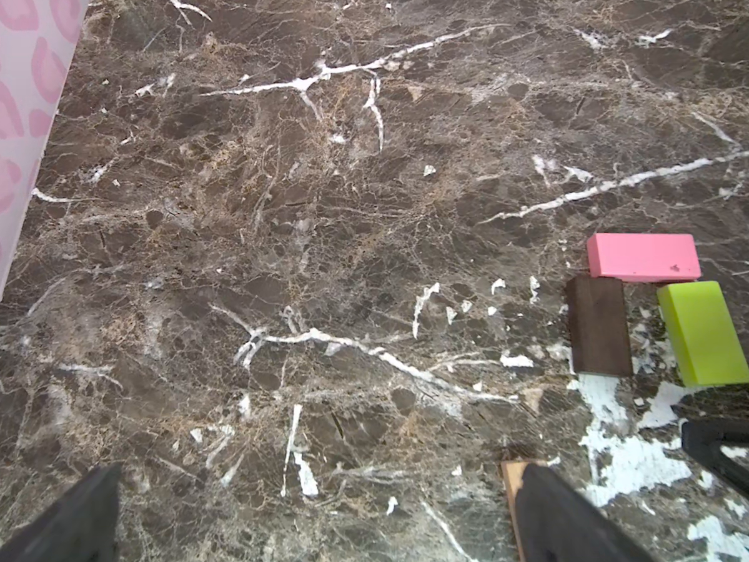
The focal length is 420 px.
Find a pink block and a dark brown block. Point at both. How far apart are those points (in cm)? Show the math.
Pink block: at (640, 258), depth ≈ 28.4 cm
Dark brown block: at (595, 294), depth ≈ 28.1 cm
Offset across the image ≈ 4.0 cm
Depth offset = 28.4 - 28.1 = 0.3 cm
Straight-line distance = sqrt(offset across the image^2 + depth offset^2) = sqrt(4.0^2 + 0.3^2) = 4.0 cm
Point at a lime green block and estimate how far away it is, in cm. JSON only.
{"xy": [703, 336], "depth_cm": 26.3}
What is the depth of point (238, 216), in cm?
35.9
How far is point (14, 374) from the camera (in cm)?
34.2
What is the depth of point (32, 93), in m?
0.460
